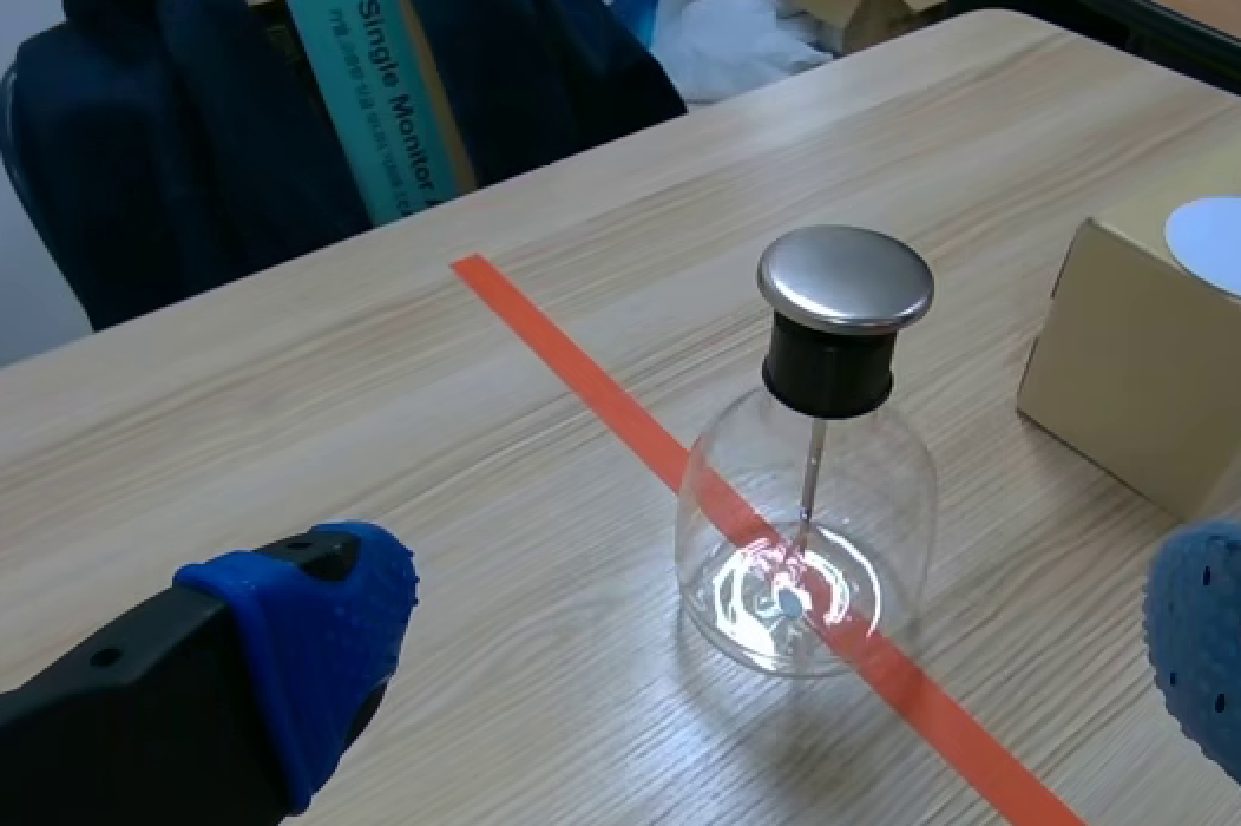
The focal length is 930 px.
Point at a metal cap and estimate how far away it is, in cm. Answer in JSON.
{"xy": [834, 279], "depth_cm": 25.5}
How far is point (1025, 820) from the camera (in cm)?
31.4
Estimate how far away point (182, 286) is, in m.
0.55
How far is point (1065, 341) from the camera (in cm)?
40.0
